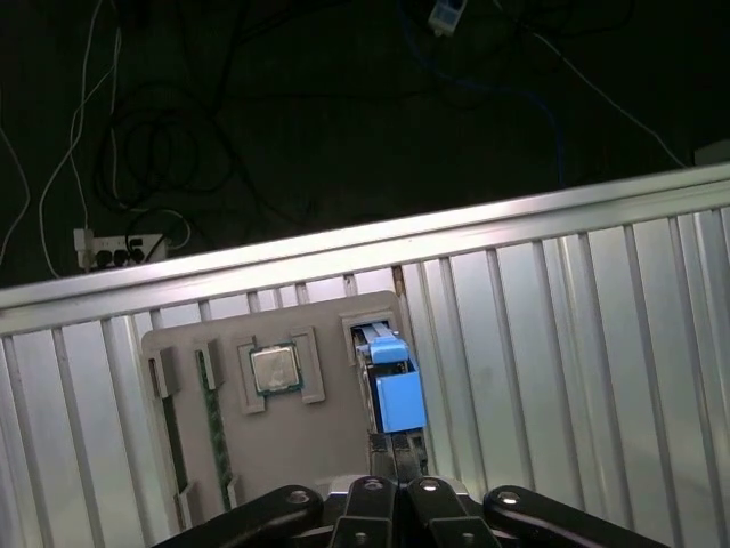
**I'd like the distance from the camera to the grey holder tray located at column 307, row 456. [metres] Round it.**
Around 0.36 m

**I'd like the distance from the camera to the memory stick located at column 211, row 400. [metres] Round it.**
Around 0.34 m

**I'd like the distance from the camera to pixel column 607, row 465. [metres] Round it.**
Around 0.38 m

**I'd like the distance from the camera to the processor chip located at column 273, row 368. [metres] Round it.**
Around 0.35 m

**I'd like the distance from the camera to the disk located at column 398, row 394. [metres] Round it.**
Around 0.21 m

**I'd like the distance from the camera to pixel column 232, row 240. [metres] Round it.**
Around 1.19 m

